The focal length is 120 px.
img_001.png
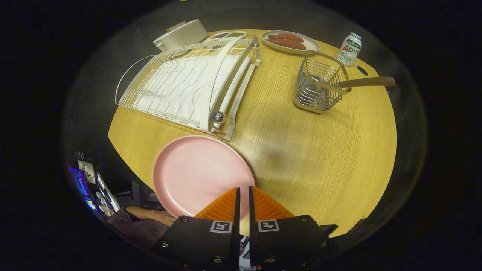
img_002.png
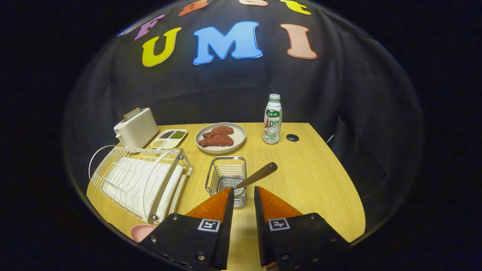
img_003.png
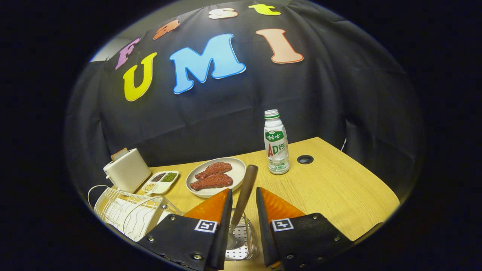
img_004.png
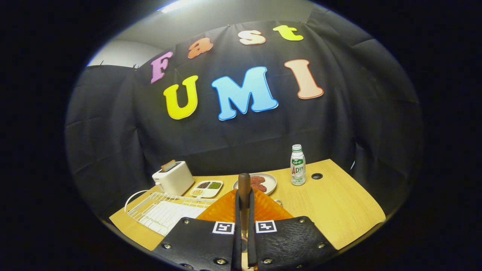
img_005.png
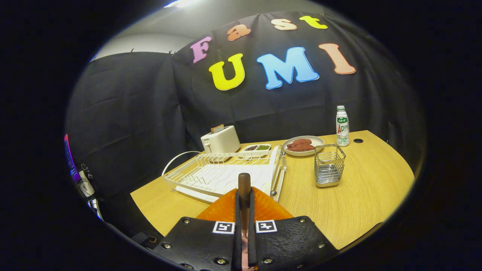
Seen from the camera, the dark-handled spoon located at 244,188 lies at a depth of 12.0 centimetres.
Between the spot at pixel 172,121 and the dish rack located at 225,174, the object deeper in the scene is the spot at pixel 172,121.
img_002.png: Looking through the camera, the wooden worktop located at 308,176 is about 29.6 centimetres away.
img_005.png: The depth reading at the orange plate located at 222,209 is 9.2 centimetres.
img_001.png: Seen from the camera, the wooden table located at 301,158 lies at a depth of 19.1 centimetres.
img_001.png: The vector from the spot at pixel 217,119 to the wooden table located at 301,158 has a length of 15.1 centimetres.
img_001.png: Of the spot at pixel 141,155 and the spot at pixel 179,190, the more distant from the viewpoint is the spot at pixel 141,155.
